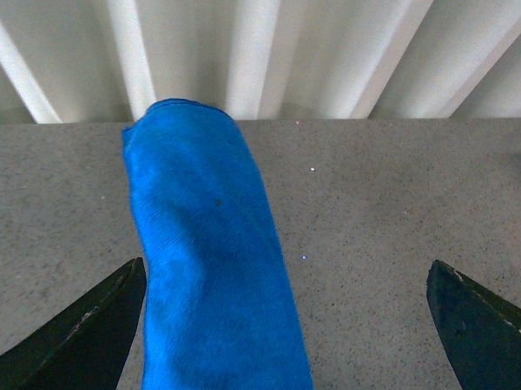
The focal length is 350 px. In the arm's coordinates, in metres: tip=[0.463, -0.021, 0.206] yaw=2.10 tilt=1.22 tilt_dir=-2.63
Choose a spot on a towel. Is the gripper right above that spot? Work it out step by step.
Towel: pixel (207, 266)
Spot straight below the gripper: (245, 388)
Gap right in the image ≈ -0.030 m
Gap up in the image ≈ 0.074 m
Image right, in the arm's axes = (cos(yaw), sin(yaw)) = (cos(2.10), sin(2.10)) = (-0.505, 0.863)
Image up, in the arm's axes = (-sin(yaw), cos(yaw)) = (-0.863, -0.505)
Move = gap right * image right + gap up * image up = -0.030 * (-0.505, 0.863) + 0.074 * (-0.863, -0.505) = (-0.049, -0.063) m
Goal = tip + move = (0.463, -0.021) + (-0.049, -0.063) = (0.414, -0.084) m
Distance to move = sqrt((-0.049)^2 + (-0.063)^2) = 0.080 m
Lined up (within 0.02 m)? 0.080 >= 0.02, so no
